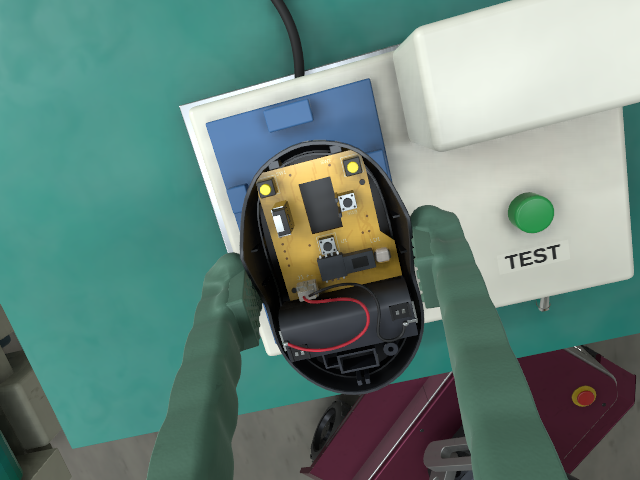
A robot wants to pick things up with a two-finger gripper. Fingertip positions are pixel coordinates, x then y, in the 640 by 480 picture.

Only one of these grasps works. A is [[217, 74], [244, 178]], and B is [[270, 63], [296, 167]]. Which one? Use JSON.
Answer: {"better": "B", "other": "misses"}

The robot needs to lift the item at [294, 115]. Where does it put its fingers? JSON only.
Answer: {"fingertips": [[281, 82], [298, 147]]}

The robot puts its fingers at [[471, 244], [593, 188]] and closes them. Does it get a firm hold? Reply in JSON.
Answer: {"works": true}

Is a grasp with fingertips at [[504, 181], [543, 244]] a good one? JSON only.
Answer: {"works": true}

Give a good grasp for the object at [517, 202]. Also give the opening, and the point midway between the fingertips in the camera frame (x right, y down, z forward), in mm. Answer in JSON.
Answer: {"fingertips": [[506, 245], [551, 176]], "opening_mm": 43, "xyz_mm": [115, -16, 242]}

